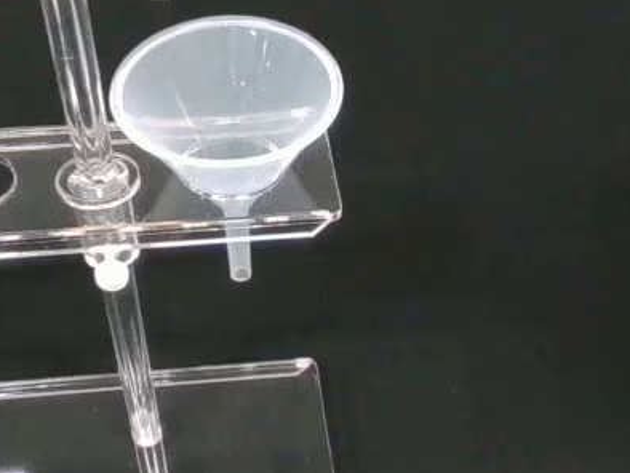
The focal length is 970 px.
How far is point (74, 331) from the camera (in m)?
0.603
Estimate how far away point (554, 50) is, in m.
0.813
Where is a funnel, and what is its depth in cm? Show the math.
Pixel: (227, 106)
Edges: (176, 175), (331, 58)
Span in pixels = √((331 − 176)² + (175 − 58)²) = 194 px
Physical span ≈ 7.7 cm
Depth = focal length × physical span / span in pixels = 970 × 7.7 / 194 = 38.5 cm
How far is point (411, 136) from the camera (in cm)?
73.5
